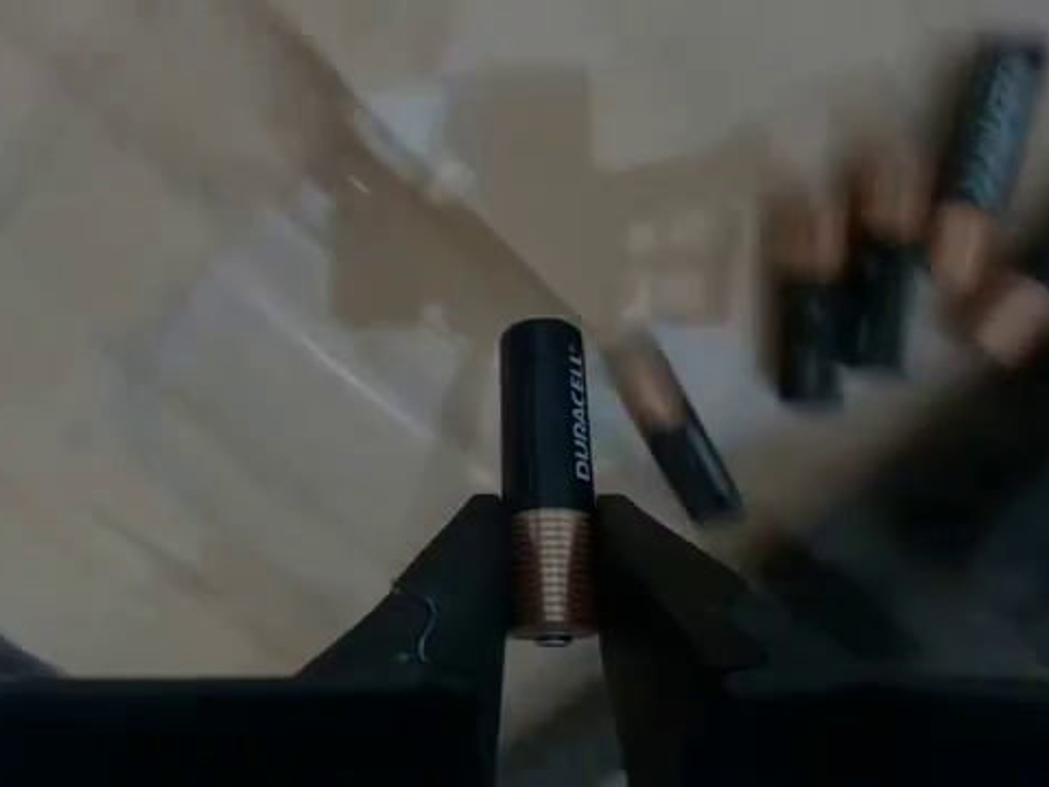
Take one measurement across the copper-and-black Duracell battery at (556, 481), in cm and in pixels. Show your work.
True size ≈ 1.3 cm
Edges: (503, 484), (590, 480)
Size in the image = √((590 - 503)² + (484 - 480)²) = 87 px
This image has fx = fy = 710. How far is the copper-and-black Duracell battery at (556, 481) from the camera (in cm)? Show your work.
Distance from the camera = focal length · true size / size in the image = 710 · 1.3 / 87 = 10.6 cm
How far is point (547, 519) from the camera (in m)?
0.097
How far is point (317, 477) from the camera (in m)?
0.195
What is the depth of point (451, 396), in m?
0.184
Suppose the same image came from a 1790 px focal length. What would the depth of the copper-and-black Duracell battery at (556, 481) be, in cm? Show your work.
Distance from the camera = focal length · true size / size in the image = 1790 · 1.3 / 87 = 26.7 cm
